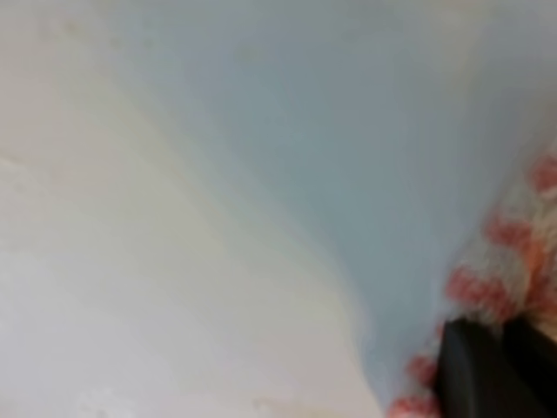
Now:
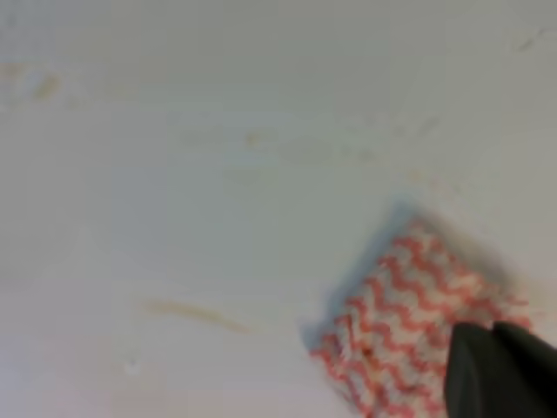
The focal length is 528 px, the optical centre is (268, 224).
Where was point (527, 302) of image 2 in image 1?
out of view
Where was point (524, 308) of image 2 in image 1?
out of view
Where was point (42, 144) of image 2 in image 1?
out of view
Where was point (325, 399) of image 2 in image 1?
out of view
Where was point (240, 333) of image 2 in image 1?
out of view
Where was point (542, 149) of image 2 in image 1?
out of view
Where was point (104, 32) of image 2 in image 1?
out of view
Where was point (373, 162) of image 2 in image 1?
out of view
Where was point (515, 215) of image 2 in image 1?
out of view
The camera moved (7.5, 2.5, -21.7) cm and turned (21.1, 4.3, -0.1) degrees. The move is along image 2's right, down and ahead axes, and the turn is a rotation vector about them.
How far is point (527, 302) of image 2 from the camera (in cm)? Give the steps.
Same point in image 1: out of view, so can't triangulate
Estimated depth ≈ 31.1 cm
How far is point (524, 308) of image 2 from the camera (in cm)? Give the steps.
Same point in image 1: out of view, so can't triangulate
Estimated depth ≈ 31.1 cm
